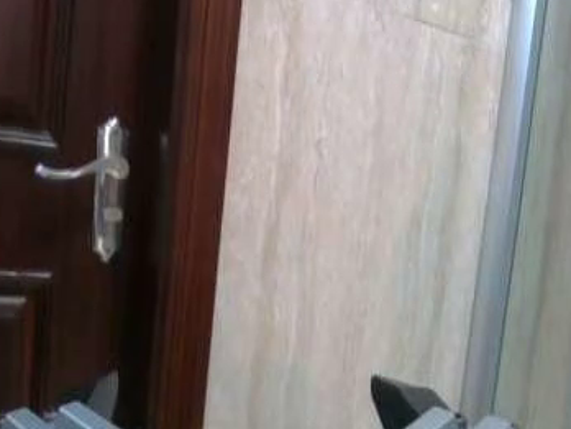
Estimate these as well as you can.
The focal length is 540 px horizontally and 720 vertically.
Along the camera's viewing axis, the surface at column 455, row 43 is 84.9 cm out.
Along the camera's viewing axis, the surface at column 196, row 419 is 66.4 cm out.
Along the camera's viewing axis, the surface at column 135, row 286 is 69.9 cm out.
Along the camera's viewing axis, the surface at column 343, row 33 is 74.6 cm out.
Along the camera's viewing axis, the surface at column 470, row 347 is 90.9 cm out.
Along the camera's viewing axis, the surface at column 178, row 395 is 65.1 cm out.
